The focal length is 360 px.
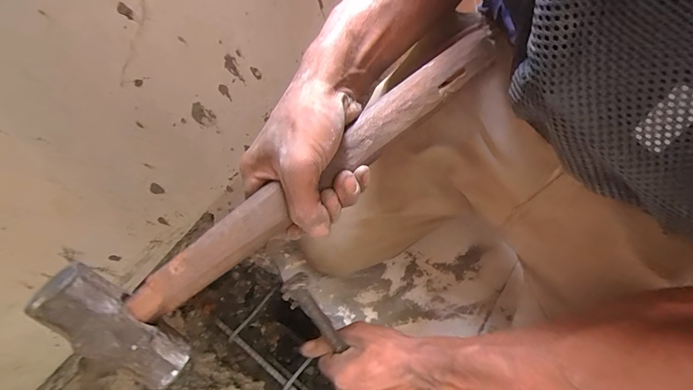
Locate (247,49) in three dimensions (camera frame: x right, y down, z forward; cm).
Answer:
(-11.6, -17.0, 42.5)

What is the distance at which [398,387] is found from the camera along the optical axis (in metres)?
0.323

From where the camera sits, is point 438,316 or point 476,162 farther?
point 438,316

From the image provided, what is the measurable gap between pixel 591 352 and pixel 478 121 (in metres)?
0.231

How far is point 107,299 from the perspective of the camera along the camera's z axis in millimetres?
228

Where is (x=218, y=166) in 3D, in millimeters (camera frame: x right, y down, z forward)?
(-171, -38, 481)

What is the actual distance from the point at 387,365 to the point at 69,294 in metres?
0.250

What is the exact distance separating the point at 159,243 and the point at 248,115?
0.202m

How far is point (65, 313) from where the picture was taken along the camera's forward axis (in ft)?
0.699

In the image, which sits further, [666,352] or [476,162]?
[476,162]

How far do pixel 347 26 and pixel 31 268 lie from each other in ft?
1.171

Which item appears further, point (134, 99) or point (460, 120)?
point (460, 120)

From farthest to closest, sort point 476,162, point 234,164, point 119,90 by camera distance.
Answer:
point 234,164
point 476,162
point 119,90

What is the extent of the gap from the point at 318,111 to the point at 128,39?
0.192 m

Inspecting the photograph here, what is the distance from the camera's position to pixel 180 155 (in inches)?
16.52

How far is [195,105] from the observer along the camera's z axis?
1.319 ft

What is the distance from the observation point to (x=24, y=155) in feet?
0.941

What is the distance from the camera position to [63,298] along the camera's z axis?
21.2 cm

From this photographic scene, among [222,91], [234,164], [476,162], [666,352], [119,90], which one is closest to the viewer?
[666,352]

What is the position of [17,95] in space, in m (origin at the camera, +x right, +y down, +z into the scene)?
(-0.230, -0.070, 0.257)

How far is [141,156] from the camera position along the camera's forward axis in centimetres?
37.8

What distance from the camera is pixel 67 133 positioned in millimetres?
308

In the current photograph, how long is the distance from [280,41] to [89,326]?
0.375 metres
